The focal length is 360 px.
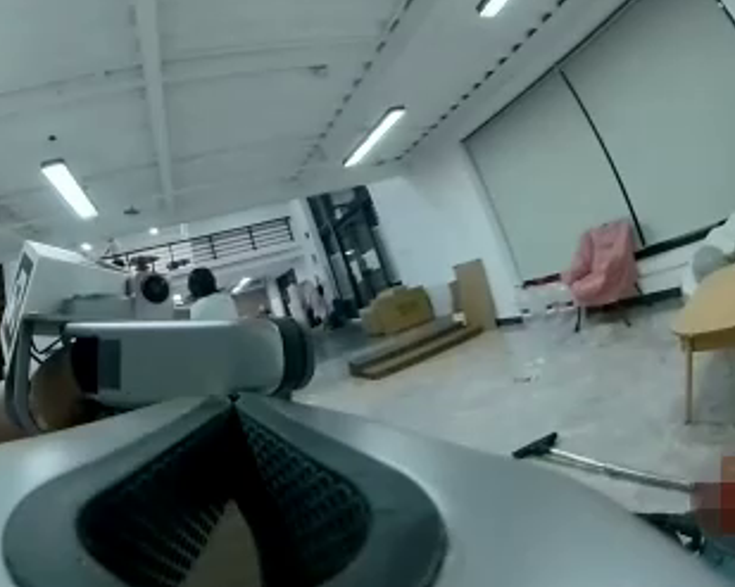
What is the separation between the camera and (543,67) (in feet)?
11.623

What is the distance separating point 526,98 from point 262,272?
4.254 metres

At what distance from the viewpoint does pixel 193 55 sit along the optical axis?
6.045 ft

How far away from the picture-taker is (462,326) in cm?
574.4

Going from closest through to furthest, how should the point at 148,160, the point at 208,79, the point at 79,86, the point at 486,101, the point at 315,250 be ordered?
the point at 79,86 < the point at 208,79 < the point at 148,160 < the point at 486,101 < the point at 315,250

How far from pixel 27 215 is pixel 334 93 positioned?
3631 mm

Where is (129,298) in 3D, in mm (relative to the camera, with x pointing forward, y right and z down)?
(162, -122, 7)

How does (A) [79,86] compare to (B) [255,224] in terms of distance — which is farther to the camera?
(B) [255,224]

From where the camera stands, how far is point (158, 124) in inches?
84.26

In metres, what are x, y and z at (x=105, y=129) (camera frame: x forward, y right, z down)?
(2.077, -1.973, -1.264)

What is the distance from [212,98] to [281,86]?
2.016 ft

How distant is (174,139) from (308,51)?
1431 millimetres

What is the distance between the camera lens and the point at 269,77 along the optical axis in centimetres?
245.7

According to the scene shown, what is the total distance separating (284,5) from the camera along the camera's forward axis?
5.892 ft

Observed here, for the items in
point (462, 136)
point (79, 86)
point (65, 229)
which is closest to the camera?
point (79, 86)

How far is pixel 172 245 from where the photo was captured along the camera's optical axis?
4.492m

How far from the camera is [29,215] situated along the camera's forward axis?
2.695m

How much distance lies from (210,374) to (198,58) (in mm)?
2603

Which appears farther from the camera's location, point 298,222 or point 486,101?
point 298,222

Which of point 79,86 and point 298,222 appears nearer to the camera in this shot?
point 79,86

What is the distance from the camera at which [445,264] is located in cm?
603.4

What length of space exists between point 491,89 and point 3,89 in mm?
4940

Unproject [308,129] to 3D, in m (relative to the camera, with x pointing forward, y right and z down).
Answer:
(3.615, -0.563, -1.762)
